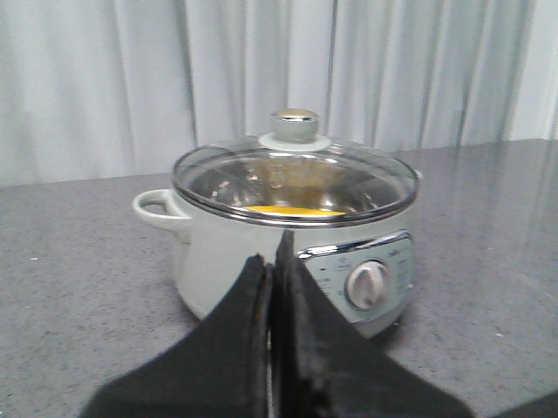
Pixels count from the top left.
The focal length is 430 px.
Prompt: Can you tell if the pot located at (222, 252) is closer to the camera than the surface at (224, 326)?
[A] Yes
[B] No
Response: B

Prompt: From the surface at (208, 89), how far is the pot located at (222, 252)?
[A] 34.9 centimeters
[B] 75.9 centimeters
[C] 112.0 centimeters
[D] 51.5 centimeters
Response: D

Prompt: From where this photo was taken, how far away is the surface at (275, 150)?
[A] 14.7 centimeters
[B] 24.0 centimeters
[C] 9.0 centimeters
[D] 39.1 centimeters
Response: D

